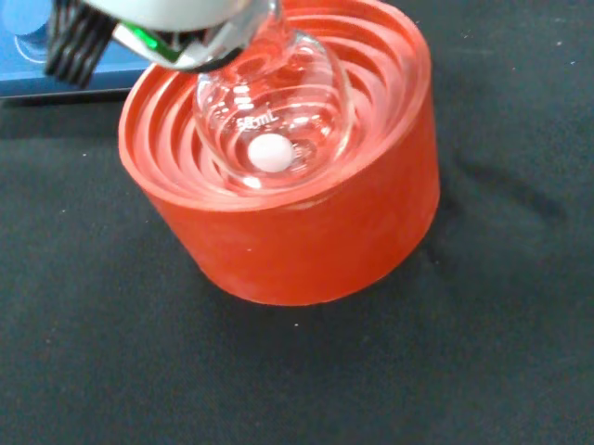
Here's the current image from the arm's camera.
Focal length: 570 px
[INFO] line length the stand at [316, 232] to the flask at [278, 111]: 37 mm
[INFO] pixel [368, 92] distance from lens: 177 mm
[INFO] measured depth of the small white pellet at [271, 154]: 162 mm
